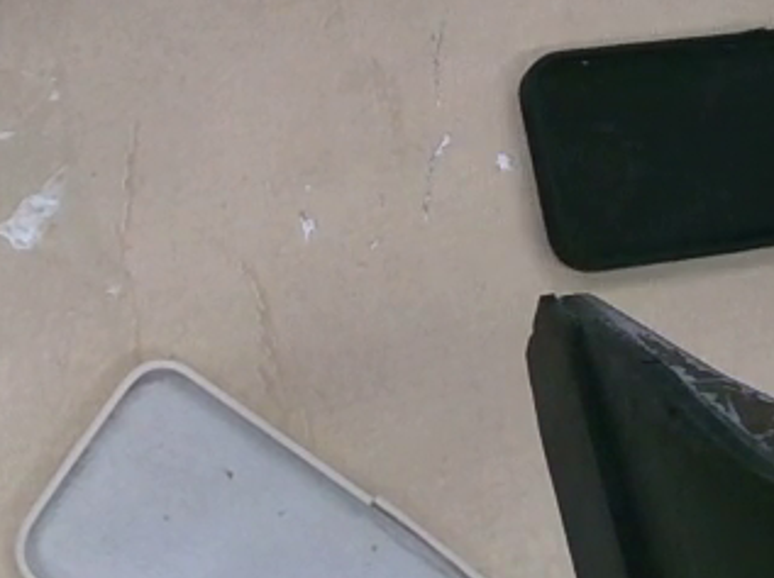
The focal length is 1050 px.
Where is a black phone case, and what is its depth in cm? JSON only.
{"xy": [697, 132], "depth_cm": 36.7}
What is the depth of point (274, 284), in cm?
33.4
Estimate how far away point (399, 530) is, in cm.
32.3
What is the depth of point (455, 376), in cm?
33.8
